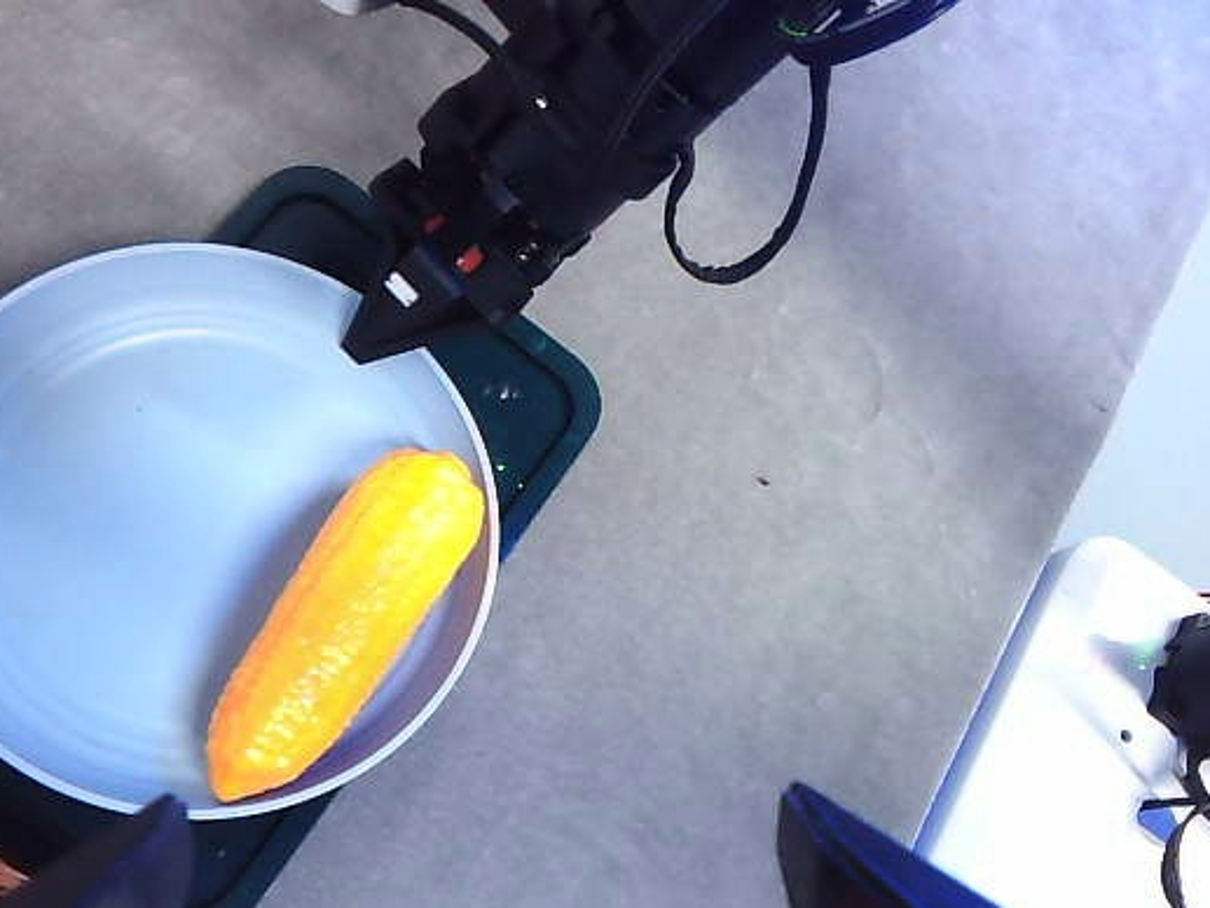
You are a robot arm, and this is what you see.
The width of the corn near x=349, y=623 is 4 centimeters.
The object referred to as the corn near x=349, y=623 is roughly 14 centimeters long.
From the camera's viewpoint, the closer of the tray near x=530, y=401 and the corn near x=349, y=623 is the corn.
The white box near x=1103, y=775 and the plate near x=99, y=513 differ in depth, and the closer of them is the plate.
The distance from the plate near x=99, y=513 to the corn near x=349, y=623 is 11 centimeters.
